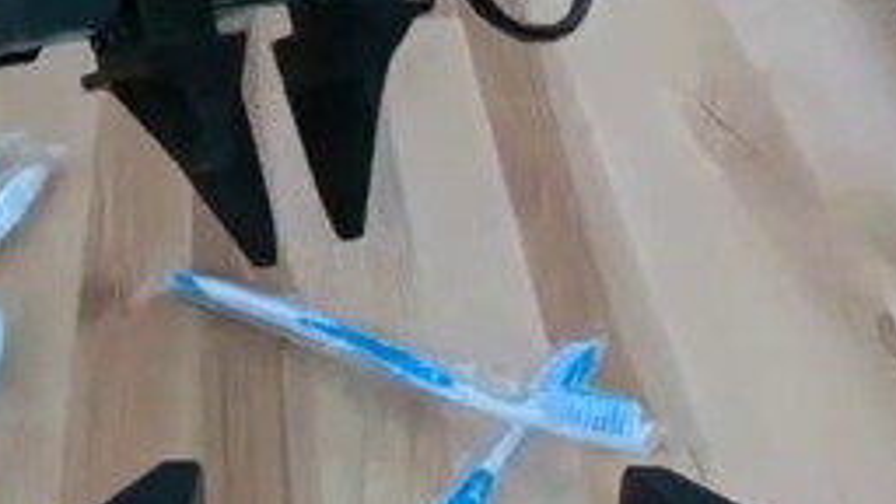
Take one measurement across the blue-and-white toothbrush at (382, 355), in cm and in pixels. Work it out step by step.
Actual size: about 18.1 cm
Edge pixels: (178, 296), (655, 436)
Apparent size = sqrt((655 - 178)^2 + (436 - 296)^2) = 497 px
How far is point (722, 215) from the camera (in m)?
0.464
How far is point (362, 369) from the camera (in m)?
0.411
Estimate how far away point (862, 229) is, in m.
0.458
